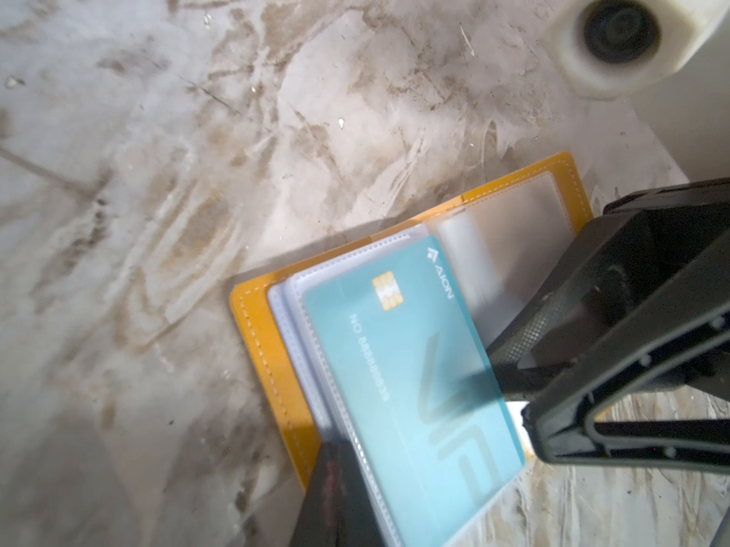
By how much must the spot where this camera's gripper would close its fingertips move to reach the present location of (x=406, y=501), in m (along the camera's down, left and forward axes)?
(0.009, -0.022, 0.001)

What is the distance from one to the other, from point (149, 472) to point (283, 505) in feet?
0.127

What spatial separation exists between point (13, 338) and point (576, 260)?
17.1 cm

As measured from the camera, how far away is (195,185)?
0.319 ft

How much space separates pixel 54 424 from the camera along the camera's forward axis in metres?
0.068

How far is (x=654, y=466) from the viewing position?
0.291 feet

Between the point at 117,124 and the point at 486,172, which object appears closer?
the point at 117,124

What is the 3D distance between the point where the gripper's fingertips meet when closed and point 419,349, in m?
0.043

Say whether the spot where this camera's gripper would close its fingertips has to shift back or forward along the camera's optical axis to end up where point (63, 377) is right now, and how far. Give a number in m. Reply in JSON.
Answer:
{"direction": "back", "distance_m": 0.020}

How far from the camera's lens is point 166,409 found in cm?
8.0

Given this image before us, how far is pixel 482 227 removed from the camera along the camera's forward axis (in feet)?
0.464

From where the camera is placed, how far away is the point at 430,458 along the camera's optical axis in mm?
98

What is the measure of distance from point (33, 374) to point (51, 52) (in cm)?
8.7

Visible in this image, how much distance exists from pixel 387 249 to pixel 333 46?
95 millimetres

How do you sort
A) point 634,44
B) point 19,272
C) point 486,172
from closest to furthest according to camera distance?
point 19,272 → point 634,44 → point 486,172

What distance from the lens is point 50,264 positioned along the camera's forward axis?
7.4 centimetres

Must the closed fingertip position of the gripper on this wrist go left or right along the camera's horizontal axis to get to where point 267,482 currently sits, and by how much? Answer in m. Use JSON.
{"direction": "left", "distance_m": 0.019}

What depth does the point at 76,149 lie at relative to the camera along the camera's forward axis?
8.3cm

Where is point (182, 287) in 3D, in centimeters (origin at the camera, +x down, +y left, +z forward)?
(0.4, 5.6, 8.9)

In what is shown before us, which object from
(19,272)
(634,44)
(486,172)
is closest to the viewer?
(19,272)

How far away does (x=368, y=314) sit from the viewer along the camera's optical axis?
97 millimetres

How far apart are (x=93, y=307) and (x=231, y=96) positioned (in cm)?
8.0

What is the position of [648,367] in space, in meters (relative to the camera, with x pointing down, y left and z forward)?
(0.022, -0.070, 0.084)

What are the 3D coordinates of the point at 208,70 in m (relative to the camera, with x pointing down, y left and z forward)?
(-0.068, 0.057, 0.108)

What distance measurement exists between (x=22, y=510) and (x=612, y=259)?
0.599 feet

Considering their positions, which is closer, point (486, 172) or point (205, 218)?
point (205, 218)
